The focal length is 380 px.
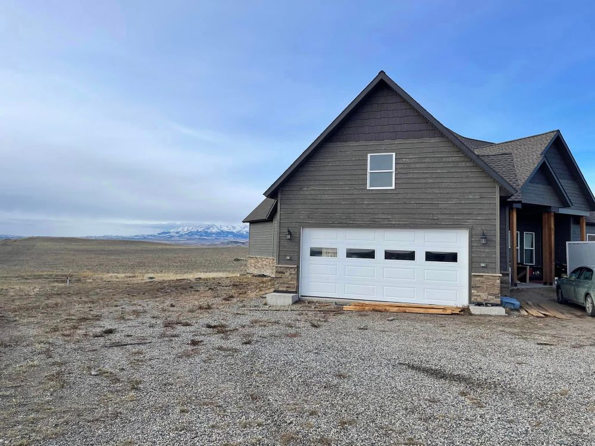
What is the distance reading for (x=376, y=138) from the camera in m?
12.5

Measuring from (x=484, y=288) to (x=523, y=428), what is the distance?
7.59 m

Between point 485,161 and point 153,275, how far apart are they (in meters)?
20.9

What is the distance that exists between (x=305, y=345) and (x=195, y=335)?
8.75 ft

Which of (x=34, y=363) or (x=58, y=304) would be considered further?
(x=58, y=304)

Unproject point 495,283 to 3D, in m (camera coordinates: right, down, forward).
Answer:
(5.82, 1.79, 11.12)

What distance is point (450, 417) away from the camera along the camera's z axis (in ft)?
14.7

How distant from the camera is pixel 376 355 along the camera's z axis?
6.95 m

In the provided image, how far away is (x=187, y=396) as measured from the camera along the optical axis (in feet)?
16.7

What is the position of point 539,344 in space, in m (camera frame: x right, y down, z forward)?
(4.99, 2.50, 7.78)

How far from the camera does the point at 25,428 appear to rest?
4.18m

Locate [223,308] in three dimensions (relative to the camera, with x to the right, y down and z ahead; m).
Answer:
(-2.36, 2.74, 12.05)

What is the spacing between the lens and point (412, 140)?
1211cm

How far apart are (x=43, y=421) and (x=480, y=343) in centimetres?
758

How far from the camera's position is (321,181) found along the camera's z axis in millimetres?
12812

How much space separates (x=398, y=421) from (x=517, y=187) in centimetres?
1162

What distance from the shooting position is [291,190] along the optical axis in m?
13.1

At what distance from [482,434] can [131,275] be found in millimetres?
24997

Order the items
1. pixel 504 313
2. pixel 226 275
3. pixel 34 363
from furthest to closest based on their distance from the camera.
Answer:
pixel 226 275 → pixel 504 313 → pixel 34 363

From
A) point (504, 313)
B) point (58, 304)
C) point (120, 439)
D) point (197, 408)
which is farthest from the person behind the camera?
point (58, 304)

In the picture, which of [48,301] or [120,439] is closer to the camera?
[120,439]

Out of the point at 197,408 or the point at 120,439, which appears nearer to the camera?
the point at 120,439

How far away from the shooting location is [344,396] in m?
5.08
